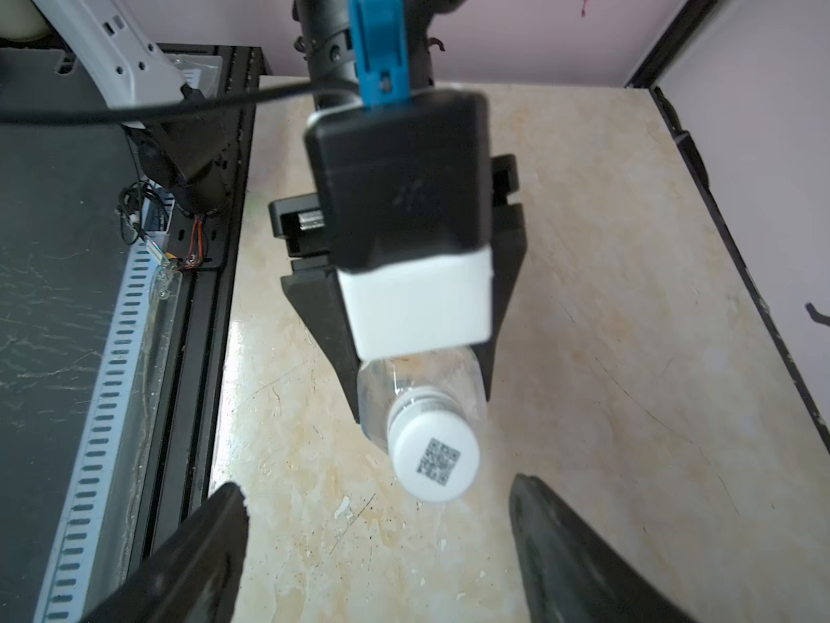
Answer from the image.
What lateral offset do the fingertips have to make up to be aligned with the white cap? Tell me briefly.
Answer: Just about 0.7 inches to the right.
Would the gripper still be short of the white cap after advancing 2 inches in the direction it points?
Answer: No.
